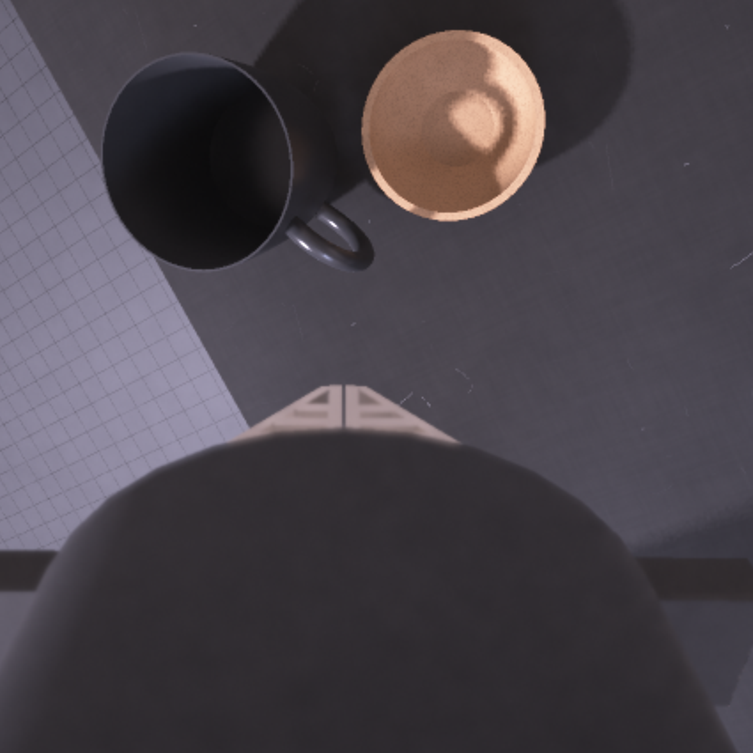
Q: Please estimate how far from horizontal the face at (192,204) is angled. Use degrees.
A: 83
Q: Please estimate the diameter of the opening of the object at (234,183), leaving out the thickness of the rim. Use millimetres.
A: 92
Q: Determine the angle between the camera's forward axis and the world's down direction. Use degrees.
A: 23
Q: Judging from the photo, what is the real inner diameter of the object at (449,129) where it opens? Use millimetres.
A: 79
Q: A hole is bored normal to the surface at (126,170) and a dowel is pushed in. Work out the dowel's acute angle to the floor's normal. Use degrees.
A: 89
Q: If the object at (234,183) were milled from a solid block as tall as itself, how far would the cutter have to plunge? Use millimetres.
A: 95
